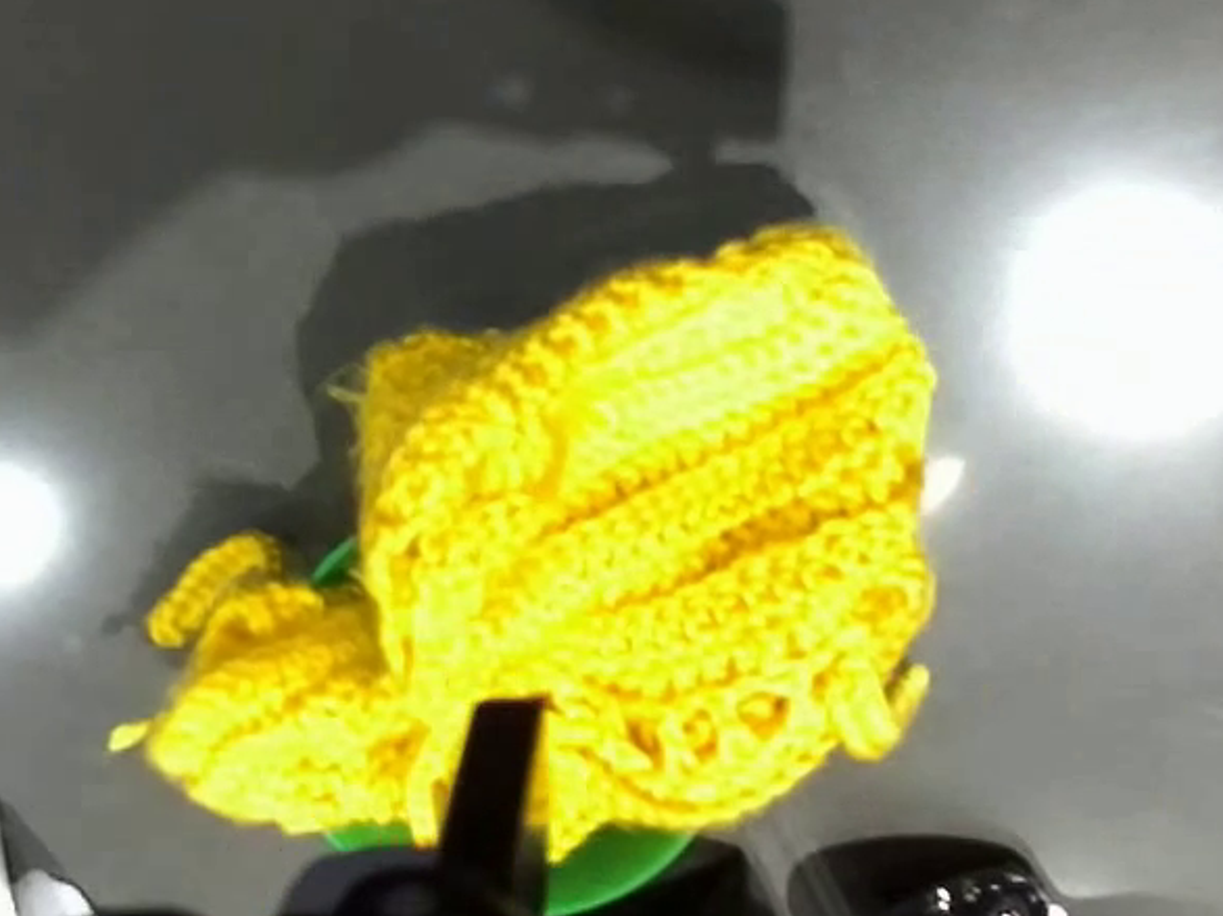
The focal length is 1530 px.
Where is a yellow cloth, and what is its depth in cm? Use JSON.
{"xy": [641, 462], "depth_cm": 34.0}
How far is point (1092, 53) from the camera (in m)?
0.374
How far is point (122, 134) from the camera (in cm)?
39.3
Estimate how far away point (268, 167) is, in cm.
39.4
